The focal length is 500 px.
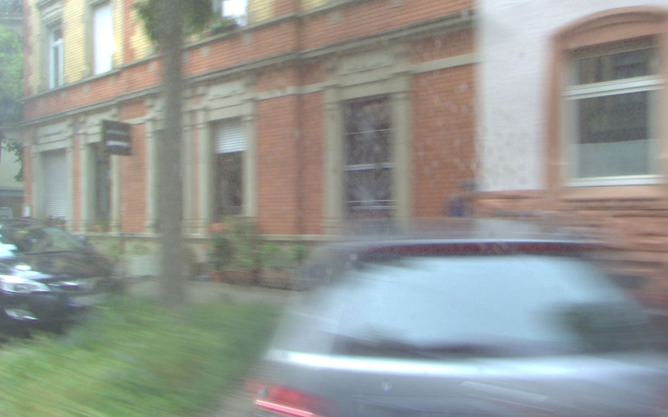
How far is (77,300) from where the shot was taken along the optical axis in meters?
6.16

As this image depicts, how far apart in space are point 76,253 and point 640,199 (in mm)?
7632

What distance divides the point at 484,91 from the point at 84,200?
11.6 m

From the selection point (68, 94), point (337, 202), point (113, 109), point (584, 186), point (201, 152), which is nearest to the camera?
point (584, 186)

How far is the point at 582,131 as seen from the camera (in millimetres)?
11469

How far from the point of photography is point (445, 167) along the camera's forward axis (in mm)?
8046

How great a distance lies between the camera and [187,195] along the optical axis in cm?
508

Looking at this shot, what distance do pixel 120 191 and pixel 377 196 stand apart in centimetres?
779

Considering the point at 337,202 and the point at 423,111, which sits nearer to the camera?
the point at 423,111

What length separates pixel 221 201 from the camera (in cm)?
1128

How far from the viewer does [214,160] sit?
11174mm

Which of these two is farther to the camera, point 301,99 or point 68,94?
point 68,94

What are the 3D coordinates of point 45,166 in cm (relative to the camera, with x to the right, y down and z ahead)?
(-917, -128, 1593)

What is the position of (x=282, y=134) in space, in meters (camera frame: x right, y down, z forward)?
(-1.01, -1.40, 9.82)

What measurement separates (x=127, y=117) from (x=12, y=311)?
797 cm

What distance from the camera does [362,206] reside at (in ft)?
30.0

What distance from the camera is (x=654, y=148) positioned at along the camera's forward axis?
21.9 feet

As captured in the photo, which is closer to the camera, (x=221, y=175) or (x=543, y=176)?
(x=543, y=176)

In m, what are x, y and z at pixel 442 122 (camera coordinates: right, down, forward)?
(1.76, -1.35, 8.09)

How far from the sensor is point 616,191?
6766mm

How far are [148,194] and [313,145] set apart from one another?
5.00 metres

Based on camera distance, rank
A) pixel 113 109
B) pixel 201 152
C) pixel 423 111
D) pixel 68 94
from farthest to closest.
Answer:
pixel 68 94
pixel 113 109
pixel 201 152
pixel 423 111

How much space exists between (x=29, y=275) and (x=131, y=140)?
701 centimetres
